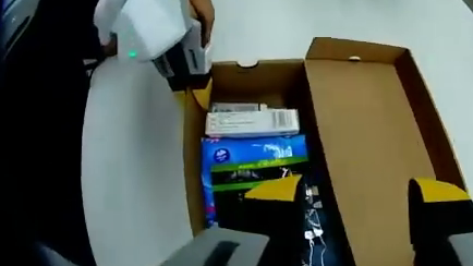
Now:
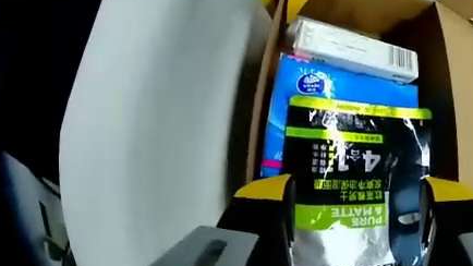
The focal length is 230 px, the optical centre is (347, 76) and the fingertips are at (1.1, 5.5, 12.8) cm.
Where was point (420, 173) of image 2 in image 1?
[311, 201]
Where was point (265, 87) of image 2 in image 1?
[195, 164]
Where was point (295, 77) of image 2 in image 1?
[211, 153]
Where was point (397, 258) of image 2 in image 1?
[310, 264]
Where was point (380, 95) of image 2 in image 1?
[271, 151]
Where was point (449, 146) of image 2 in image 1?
[326, 178]
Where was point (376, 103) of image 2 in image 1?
[268, 157]
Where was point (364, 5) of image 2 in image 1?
[256, 79]
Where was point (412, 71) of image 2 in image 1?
[292, 126]
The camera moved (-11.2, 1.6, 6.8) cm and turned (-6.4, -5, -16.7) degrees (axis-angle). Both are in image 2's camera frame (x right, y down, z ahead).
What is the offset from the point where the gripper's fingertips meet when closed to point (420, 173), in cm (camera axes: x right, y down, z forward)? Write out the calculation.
Same point in image 1: (311, 201)
Lens distortion: too large to triangulate
Depth ≈ 17.3 cm
Right of the camera ≈ 6.0 cm
Down from the camera ≈ 8.1 cm
Offset = (right, down, depth) - fingertips = (6.0, 8.1, 17.3) - (1.1, 5.5, 12.8) = (4.9, 2.6, 4.5) cm
Would closing now pinch that exact spot? no
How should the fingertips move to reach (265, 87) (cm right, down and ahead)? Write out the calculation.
Same point in image 1: (195, 164)
Lens distortion: too large to triangulate
Depth ≈ 15.4 cm
Right of the camera ≈ -5.8 cm
Down from the camera ≈ 0.8 cm
Offset = (right, down, depth) - fingertips = (-5.8, 0.8, 15.4) - (1.1, 5.5, 12.8) = (-6.9, -4.7, 2.6) cm
Would closing now pinch that exact spot? no
